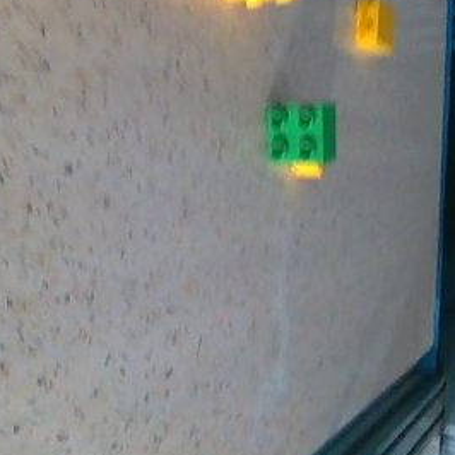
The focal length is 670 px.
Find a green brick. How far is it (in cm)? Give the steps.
Position in the image: (301, 130)
Edge pixels: (267, 134), (334, 134)
Apparent size = 334 − 267 = 67 px
Real size ≈ 3.5 cm
Depth = focal length × real size ÷ apparent size = 670 × 3.5 ÷ 67 = 35.0 cm
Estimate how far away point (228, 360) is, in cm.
34.0
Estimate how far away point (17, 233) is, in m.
0.22
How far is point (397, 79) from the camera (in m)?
0.55
